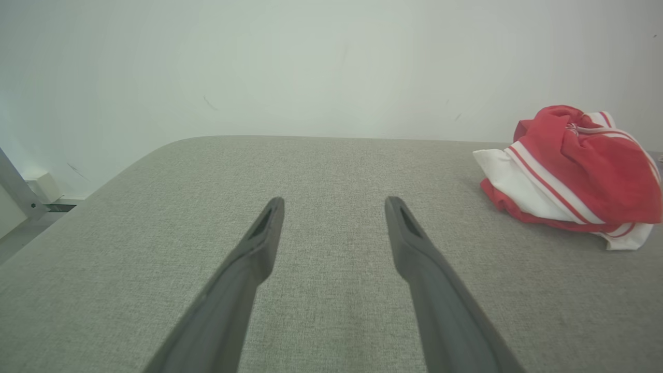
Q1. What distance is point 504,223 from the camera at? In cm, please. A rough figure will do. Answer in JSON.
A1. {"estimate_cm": 25}

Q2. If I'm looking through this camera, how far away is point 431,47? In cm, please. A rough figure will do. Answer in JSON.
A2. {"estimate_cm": 51}

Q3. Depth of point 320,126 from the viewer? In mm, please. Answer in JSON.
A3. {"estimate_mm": 605}

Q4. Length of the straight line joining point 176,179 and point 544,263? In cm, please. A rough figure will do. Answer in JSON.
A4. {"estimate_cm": 41}

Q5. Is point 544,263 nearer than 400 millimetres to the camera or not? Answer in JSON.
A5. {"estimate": true}

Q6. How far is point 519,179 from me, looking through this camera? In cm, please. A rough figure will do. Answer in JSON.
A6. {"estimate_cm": 25}

